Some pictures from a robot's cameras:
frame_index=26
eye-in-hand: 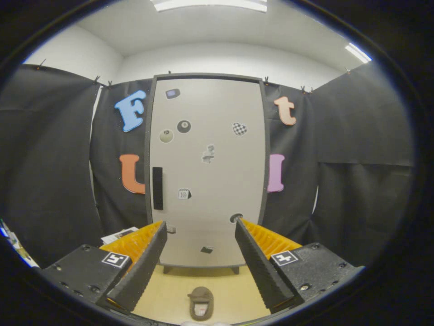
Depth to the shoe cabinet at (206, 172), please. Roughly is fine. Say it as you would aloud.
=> forty-six centimetres
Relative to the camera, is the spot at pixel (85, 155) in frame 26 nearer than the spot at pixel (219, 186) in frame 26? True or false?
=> false
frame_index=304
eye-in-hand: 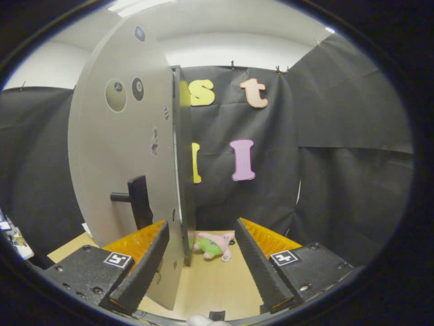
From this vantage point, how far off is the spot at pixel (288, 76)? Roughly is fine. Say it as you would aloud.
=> seventy-eight centimetres
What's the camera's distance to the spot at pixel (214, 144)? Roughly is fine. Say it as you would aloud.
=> ninety-three centimetres
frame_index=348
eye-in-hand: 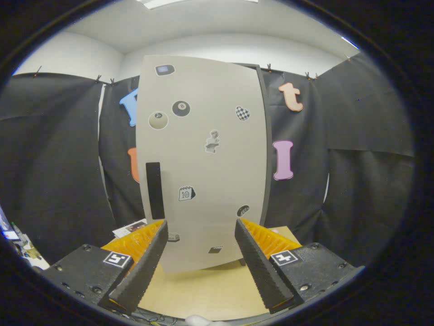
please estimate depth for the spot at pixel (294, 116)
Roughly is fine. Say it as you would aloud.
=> eighty-eight centimetres
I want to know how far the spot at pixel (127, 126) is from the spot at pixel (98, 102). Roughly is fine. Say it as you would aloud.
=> forty centimetres
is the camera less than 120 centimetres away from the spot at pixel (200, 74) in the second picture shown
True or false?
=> true
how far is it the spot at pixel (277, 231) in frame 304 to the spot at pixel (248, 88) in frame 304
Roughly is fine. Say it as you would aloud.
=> one hundred twenty-two centimetres
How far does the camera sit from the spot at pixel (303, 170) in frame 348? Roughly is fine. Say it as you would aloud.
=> ninety-one centimetres
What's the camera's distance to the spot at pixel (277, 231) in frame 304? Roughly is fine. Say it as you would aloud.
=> ninety-five centimetres
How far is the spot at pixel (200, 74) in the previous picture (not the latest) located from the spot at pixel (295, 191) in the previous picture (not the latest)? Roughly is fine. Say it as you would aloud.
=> one hundred eighteen centimetres
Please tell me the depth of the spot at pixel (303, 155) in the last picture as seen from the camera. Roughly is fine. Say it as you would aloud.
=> ninety centimetres
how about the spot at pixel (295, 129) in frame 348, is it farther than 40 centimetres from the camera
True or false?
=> true
